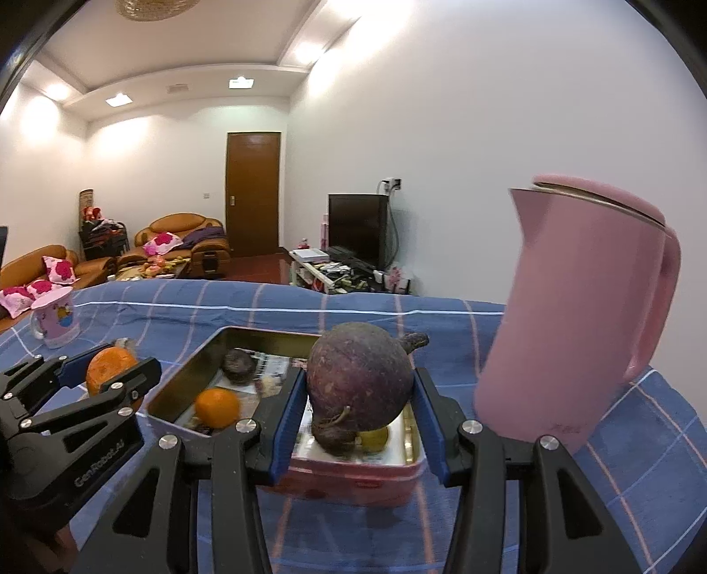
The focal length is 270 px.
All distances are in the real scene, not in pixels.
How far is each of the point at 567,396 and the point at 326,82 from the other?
3.307 metres

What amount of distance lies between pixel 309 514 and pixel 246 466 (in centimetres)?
12.0

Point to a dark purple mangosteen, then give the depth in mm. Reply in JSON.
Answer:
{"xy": [360, 382], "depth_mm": 95}

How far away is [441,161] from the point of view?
3.935 feet

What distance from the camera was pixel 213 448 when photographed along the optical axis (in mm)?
65

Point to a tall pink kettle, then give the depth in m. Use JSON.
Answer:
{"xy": [579, 309], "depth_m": 0.127}

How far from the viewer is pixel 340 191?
7.425 ft

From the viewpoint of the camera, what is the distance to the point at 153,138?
2.741 m

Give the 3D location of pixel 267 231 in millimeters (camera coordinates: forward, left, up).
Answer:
(4281, 1483, 1218)

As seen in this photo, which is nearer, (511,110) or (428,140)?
(511,110)

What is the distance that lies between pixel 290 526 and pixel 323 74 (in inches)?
140.22

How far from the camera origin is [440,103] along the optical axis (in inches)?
43.06

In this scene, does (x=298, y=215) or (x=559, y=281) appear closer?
(x=559, y=281)

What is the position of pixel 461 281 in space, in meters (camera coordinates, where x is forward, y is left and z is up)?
(1.225, -0.503, 0.110)

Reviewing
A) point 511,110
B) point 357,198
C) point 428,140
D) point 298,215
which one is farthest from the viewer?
point 298,215

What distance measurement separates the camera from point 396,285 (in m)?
1.419

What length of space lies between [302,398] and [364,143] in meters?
2.123

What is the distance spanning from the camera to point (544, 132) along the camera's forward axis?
0.675 meters

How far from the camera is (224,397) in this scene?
0.647 ft
